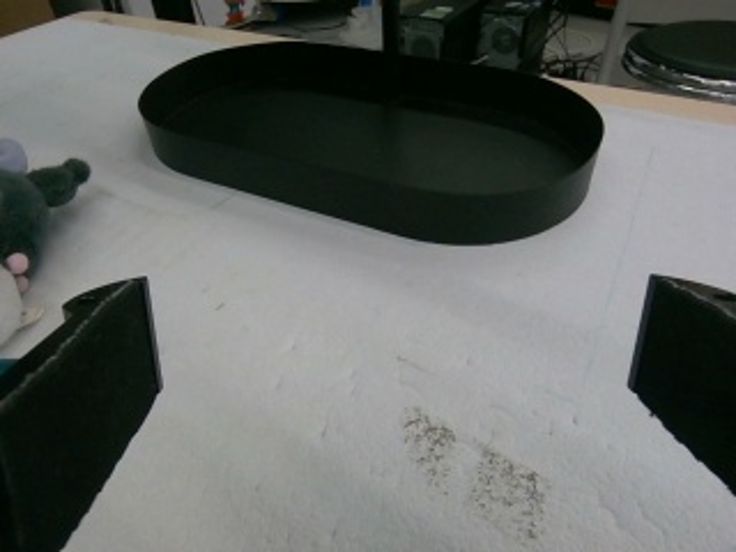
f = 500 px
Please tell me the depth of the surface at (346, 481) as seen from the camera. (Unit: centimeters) approx. 16.2 centimeters
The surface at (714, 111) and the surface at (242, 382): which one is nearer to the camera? the surface at (242, 382)
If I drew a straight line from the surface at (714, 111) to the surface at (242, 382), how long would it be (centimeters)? approx. 36.9 centimeters
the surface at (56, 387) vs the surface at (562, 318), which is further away the surface at (562, 318)
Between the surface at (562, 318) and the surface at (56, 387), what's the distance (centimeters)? approx. 19.1 centimeters
